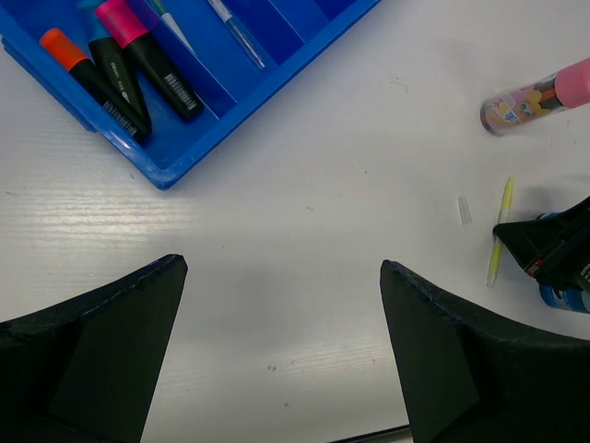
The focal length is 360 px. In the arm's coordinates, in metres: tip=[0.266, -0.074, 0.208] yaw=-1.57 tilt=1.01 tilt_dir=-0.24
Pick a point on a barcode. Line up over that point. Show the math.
Barcode: pixel (179, 89)
Spot straight below the gripper: (212, 259)
Gap right in the image ≈ -0.036 m
Gap up in the image ≈ 0.143 m
Image right, in the arm's axes = (cos(yaw), sin(yaw)) = (cos(-1.57), sin(-1.57)) = (0.001, -1.000)
Image up, in the arm's axes = (-sin(yaw), cos(yaw)) = (1.000, 0.001)
Move = gap right × image right + gap up × image up = -0.036 × (0.001, -1.000) + 0.143 × (1.000, 0.001) = (0.143, 0.036) m
Target = tip + move = (0.266, -0.074) + (0.143, 0.036) = (0.409, -0.038) m
Distance to move = √(0.143² + 0.036²) = 0.147 m
Lined up already (within 0.02 m)? 0.147 ≥ 0.02, so no
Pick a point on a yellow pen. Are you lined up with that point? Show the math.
Yellow pen: pixel (507, 198)
Spot straight below the gripper: (212, 259)
Gap right in the image ≈ 0.370 m
Gap up in the image ≈ 0.079 m
Image right, in the arm's axes = (cos(yaw), sin(yaw)) = (cos(-1.57), sin(-1.57)) = (0.001, -1.000)
Image up, in the arm's axes = (-sin(yaw), cos(yaw)) = (1.000, 0.001)
Move = gap right × image right + gap up × image up = 0.370 × (0.001, -1.000) + 0.079 × (1.000, 0.001) = (0.079, -0.370) m
Target = tip + move = (0.266, -0.074) + (0.079, -0.370) = (0.345, -0.444) m
Distance to move = √(0.079² + (-0.370)²) = 0.378 m
Lined up (within 0.02 m)? 0.378 ≥ 0.02, so no
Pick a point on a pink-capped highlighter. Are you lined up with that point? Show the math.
Pink-capped highlighter: pixel (117, 17)
Spot straight below the gripper: (212, 259)
Gap right in the image ≈ -0.085 m
Gap up in the image ≈ 0.189 m
Image right, in the arm's axes = (cos(yaw), sin(yaw)) = (cos(-1.57), sin(-1.57)) = (0.001, -1.000)
Image up, in the arm's axes = (-sin(yaw), cos(yaw)) = (1.000, 0.001)
Move = gap right × image right + gap up × image up = -0.085 × (0.001, -1.000) + 0.189 × (1.000, 0.001) = (0.189, 0.085) m
Target = tip + move = (0.266, -0.074) + (0.189, 0.085) = (0.455, 0.011) m
Distance to move = √(0.189² + 0.085²) = 0.207 m
Lined up (within 0.02 m)? 0.207 ≥ 0.02, so no
